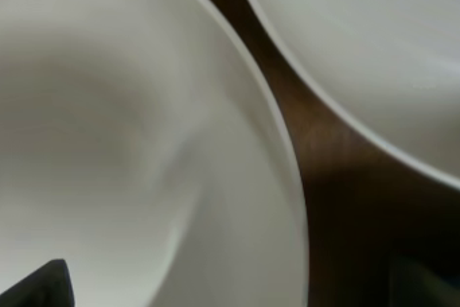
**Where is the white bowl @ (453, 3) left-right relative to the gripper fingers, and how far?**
Right 8.6 centimetres

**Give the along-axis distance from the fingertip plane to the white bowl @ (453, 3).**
9.3 centimetres

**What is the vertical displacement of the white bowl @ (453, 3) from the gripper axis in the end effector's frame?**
Up 4.5 centimetres

